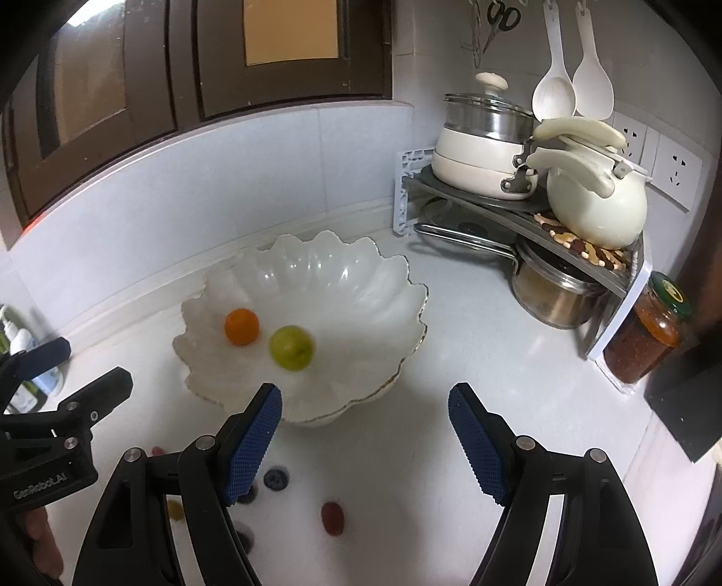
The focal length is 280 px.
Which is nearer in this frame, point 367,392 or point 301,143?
point 367,392

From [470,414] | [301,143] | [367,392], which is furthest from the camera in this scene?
[301,143]

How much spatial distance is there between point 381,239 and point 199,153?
1.139ft

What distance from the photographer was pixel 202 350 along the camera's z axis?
0.273m

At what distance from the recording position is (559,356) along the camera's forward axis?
0.303 m

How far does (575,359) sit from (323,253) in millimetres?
385

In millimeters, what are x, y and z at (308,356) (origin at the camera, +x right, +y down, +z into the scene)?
(-60, 50, 288)

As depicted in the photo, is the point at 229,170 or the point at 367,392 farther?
the point at 229,170

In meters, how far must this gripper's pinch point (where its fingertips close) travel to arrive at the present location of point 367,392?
0.097

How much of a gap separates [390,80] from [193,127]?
14.58 inches

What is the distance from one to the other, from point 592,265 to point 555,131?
0.173m

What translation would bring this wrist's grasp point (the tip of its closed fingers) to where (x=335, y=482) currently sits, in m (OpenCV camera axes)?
(-0.028, 0.118, 0.085)

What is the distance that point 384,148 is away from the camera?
1.442 feet

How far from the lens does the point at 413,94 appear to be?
1.288 ft

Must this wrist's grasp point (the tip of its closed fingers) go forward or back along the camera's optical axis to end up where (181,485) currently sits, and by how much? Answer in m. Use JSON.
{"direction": "back", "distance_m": 0.079}

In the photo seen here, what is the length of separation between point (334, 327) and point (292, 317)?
59mm

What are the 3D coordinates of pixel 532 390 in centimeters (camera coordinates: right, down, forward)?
(19.4, 9.4, 27.2)

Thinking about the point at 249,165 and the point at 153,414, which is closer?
the point at 153,414

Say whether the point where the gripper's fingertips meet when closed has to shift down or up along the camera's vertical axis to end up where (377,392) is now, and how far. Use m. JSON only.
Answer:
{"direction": "down", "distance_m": 0.027}

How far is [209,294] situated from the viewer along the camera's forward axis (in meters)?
0.318

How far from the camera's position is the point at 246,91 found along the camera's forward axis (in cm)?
30.9

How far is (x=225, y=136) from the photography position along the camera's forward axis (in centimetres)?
29.7

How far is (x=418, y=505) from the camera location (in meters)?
0.195

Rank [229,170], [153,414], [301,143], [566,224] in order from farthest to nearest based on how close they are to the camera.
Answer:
[301,143] > [229,170] > [566,224] > [153,414]

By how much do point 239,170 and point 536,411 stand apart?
50.0cm

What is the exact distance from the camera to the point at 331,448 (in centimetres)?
23.9

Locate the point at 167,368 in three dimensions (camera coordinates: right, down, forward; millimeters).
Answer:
(-264, 79, 297)
